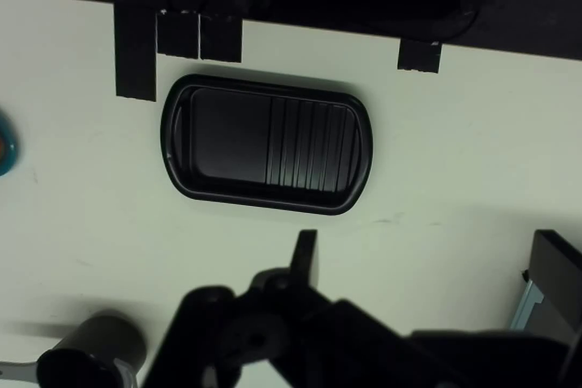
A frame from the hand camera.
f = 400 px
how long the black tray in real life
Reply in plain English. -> Looks like 259 mm.
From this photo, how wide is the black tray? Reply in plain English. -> Somewhere near 153 mm.
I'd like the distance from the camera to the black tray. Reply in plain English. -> About 505 mm from the camera.
